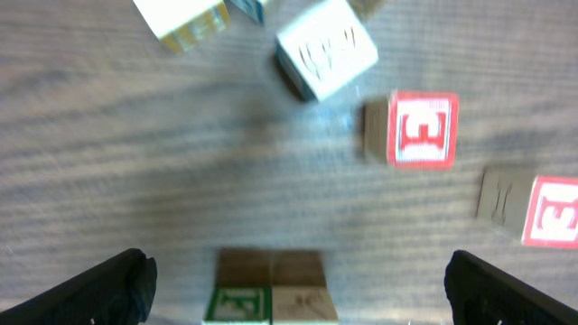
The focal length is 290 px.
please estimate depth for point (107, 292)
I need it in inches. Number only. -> 2.9
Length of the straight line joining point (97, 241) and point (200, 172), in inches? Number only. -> 2.5
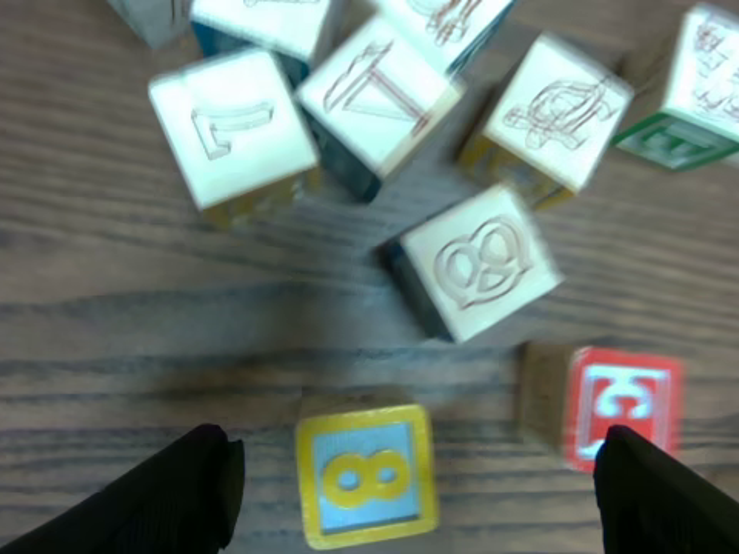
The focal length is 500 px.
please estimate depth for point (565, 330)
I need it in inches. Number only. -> 5.9
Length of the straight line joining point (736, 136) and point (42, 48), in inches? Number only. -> 7.5
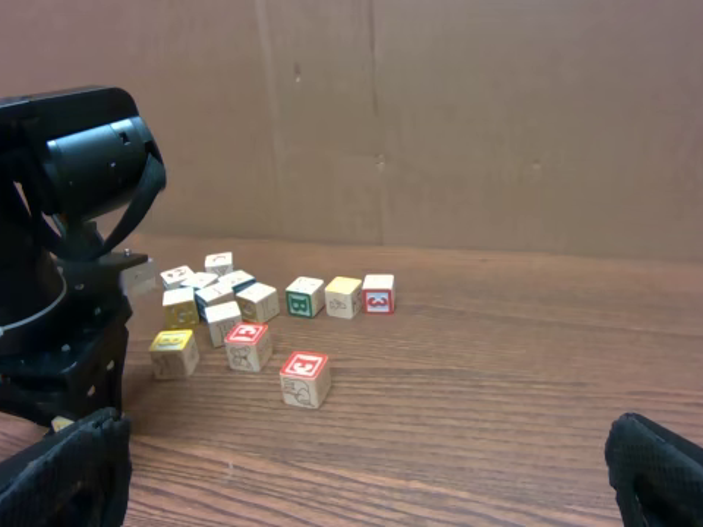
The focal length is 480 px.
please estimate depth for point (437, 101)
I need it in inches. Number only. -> 21.7
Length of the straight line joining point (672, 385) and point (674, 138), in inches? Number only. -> 11.2
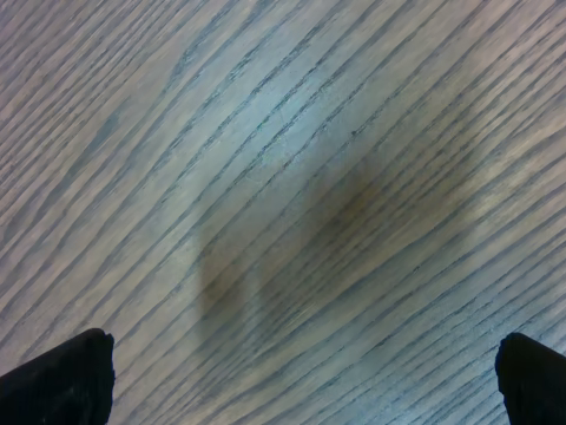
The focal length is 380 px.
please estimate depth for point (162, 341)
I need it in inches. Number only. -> 7.0
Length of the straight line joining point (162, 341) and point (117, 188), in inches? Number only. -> 2.8
